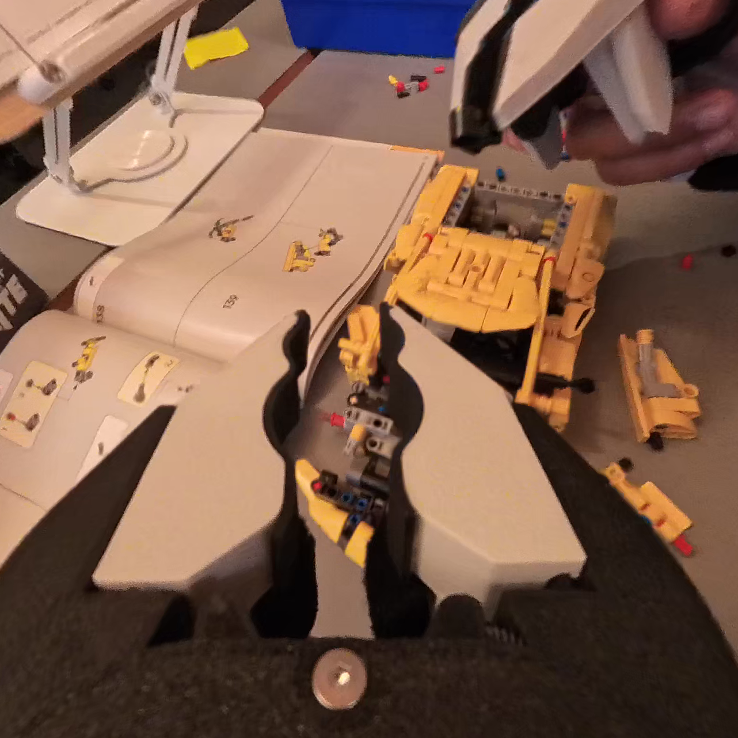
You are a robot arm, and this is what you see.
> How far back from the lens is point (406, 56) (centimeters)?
50 cm
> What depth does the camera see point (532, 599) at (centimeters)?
6 cm
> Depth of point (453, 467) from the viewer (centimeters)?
8 cm
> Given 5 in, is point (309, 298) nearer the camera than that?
No
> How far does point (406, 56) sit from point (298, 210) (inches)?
10 in
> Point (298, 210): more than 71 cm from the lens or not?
No
